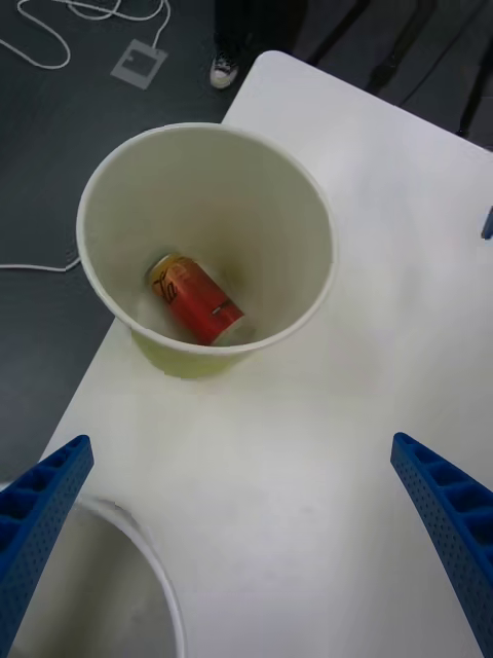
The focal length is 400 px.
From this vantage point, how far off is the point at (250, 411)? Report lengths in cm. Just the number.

52.4

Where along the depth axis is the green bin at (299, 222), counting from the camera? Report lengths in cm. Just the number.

38.4

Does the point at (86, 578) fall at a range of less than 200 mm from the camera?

nope

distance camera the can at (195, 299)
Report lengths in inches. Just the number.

17.1

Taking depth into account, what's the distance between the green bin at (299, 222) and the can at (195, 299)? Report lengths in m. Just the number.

0.135

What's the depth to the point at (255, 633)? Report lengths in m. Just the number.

0.441

